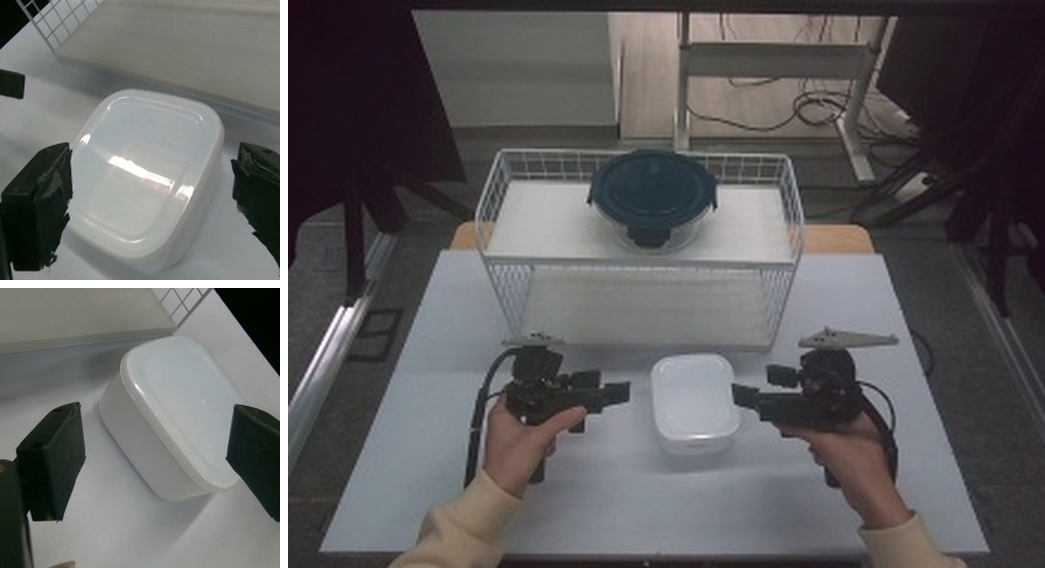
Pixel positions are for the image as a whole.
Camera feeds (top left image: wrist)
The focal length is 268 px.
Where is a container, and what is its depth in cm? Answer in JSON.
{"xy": [147, 159], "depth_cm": 19.1}
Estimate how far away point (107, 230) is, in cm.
17.3
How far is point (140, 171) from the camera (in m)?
0.188
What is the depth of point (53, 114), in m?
0.358
